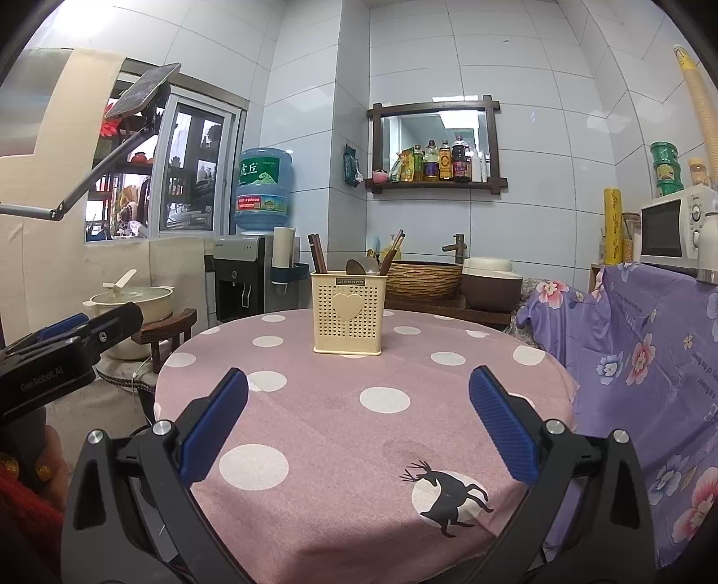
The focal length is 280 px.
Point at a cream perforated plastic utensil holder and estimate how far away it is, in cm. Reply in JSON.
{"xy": [348, 313], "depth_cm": 51.0}
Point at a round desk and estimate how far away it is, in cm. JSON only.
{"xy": [386, 431], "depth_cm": 28.5}
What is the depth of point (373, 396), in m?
0.366
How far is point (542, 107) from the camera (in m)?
0.999
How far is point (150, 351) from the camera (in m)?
0.600
